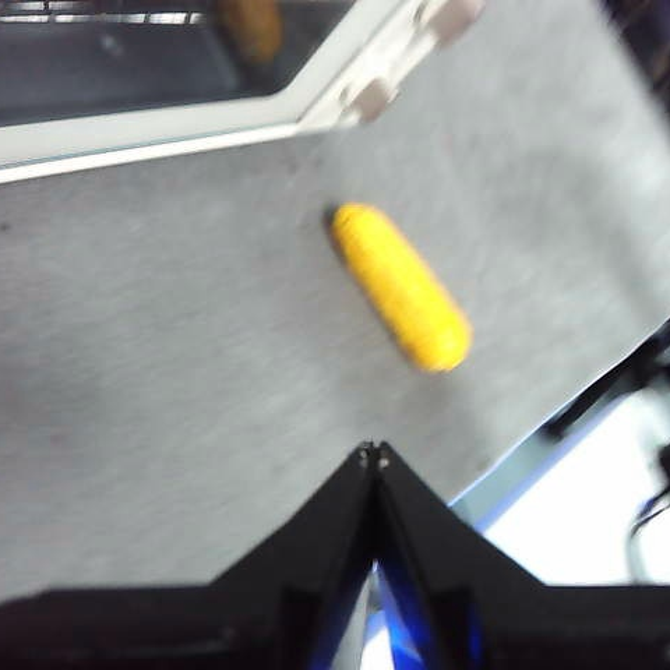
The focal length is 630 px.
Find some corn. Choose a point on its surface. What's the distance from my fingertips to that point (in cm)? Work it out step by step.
Where the fingertips would meet: at (378, 488), depth ≈ 12.3 cm
Corn: at (429, 327), depth ≈ 43.0 cm
Ahead = object depth − fingertip depth = 43.0 − 12.3 = 30.7 cm
Right of the fingertips ≈ 3.7 cm
Down from the fingertips ≈ -3.5 cm
Distance = √(ahead² + right² + down²) = √(30.7² + 3.7² + (-3.5)²) = 31.1 cm
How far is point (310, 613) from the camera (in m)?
0.068
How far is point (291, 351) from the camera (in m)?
0.391
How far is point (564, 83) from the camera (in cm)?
72.5
